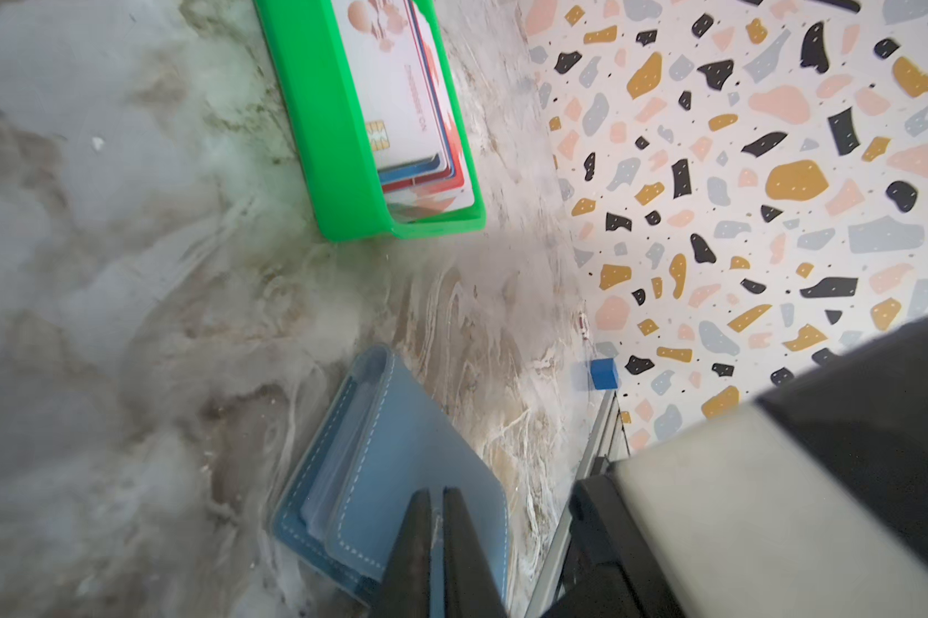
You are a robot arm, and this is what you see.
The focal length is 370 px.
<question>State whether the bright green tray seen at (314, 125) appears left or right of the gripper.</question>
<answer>left</answer>
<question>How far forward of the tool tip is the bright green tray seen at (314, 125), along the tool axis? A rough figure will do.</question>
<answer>9 cm</answer>
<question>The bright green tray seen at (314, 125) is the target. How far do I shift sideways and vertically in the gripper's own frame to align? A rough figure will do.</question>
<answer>5 cm left and 8 cm up</answer>
